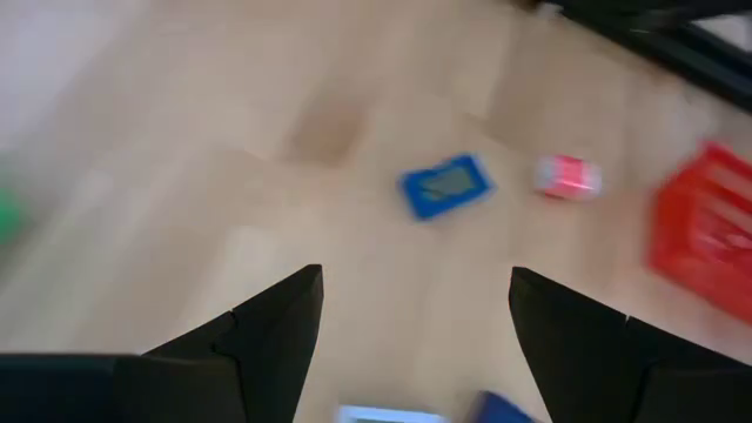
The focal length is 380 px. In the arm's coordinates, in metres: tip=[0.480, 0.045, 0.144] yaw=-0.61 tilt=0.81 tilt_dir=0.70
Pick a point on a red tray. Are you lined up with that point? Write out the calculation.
Red tray: at (704, 229)
Where the gripper would land if lowered vertically: (334, 339)
Gap right in the image ≈ 0.277 m
Gap up in the image ≈ 0.084 m
Image right, in the arm's axes = (cos(yaw), sin(yaw)) = (cos(-0.61), sin(-0.61)) = (0.820, -0.573)
Image up, in the arm's axes = (-sin(yaw), cos(yaw)) = (0.573, 0.820)
Move = gap right × image right + gap up × image up = 0.277 × (0.820, -0.573) + 0.084 × (0.573, 0.820) = (0.275, -0.090) m
Goal = tip + move = (0.480, 0.045) + (0.275, -0.090) = (0.755, -0.045) m
Distance to move = √(0.275² + (-0.090)²) = 0.289 m
Lined up (within 0.02 m)? 0.289 ≥ 0.02, so no
